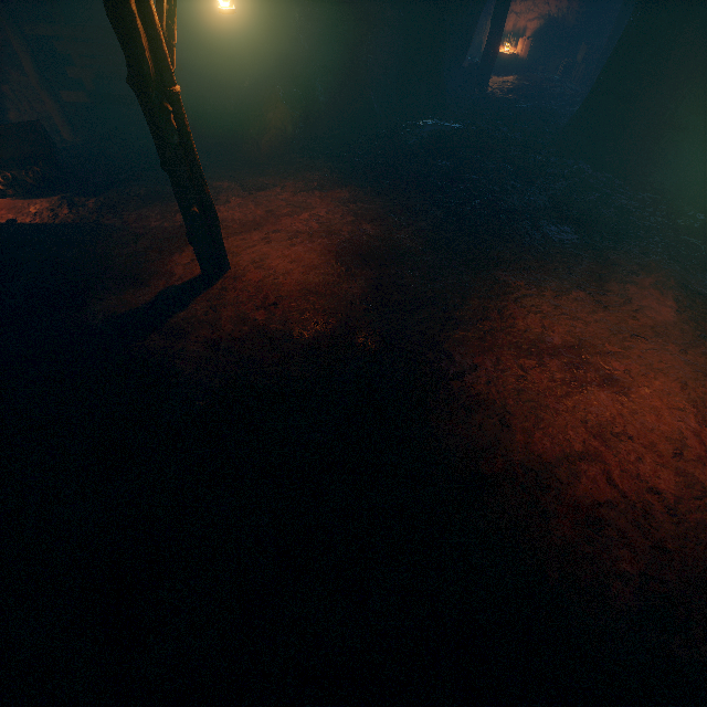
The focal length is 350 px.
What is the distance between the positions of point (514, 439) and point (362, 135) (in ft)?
34.6

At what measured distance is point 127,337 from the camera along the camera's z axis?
5742 millimetres

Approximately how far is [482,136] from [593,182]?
3.73 m

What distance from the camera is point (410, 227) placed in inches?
316

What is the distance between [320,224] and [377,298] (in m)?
2.68

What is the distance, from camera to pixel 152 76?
4.34 metres

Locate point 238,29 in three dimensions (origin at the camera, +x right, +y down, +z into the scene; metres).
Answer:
(-3.09, -8.67, 9.45)

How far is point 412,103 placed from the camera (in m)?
12.4

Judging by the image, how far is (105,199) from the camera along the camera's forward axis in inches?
326

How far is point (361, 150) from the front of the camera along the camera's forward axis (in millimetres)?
10508

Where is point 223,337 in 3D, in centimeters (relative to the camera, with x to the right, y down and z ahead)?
(-215, -27, 585)

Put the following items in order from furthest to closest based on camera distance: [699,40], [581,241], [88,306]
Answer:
1. [699,40]
2. [581,241]
3. [88,306]

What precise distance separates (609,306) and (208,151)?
10767mm

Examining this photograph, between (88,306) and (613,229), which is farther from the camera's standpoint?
(613,229)

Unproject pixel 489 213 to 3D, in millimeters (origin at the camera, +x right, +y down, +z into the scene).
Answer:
(3211, -3289, 8320)

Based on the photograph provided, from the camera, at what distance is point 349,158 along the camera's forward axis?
1009 centimetres

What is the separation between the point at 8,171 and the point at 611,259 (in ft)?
43.3

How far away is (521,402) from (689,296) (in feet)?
15.5

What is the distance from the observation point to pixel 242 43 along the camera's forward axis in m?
9.59

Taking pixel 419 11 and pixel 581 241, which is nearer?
pixel 581 241

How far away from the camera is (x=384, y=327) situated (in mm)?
6023

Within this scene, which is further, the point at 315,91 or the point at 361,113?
the point at 361,113

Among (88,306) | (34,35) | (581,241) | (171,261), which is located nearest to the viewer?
(88,306)
